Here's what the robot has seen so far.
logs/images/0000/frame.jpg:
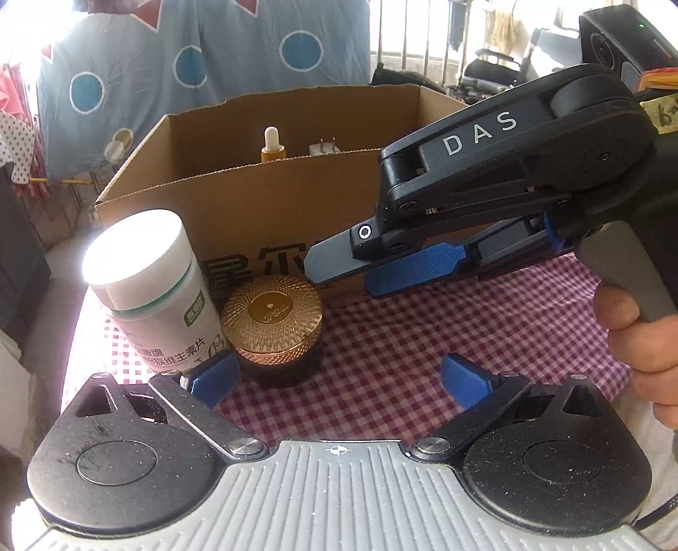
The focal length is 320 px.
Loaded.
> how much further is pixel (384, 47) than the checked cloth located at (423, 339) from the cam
1.13 m
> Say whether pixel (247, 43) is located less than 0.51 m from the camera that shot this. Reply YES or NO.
NO
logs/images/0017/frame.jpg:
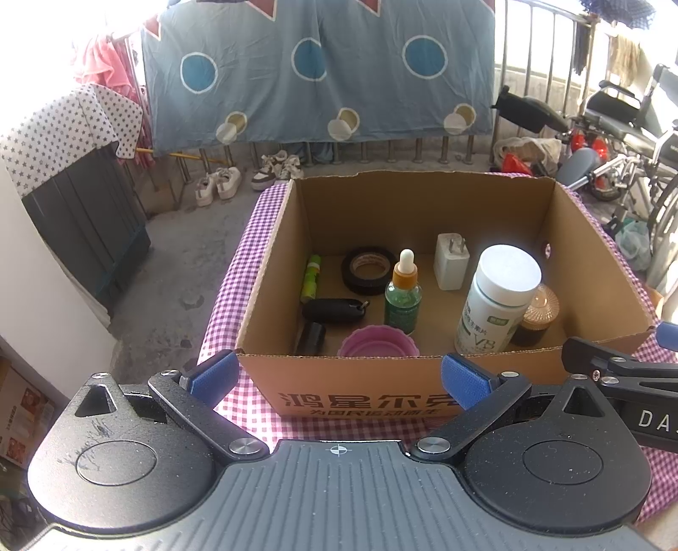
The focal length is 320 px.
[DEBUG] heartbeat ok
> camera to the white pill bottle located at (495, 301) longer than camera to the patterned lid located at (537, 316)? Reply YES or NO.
NO
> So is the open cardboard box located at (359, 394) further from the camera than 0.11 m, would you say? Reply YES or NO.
YES
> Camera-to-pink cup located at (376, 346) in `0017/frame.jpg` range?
0.29 m
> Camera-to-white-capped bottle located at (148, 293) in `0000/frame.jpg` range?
0.11 m
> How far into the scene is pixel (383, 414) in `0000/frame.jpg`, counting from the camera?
0.16 m
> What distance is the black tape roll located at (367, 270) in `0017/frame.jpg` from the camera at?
0.36 m
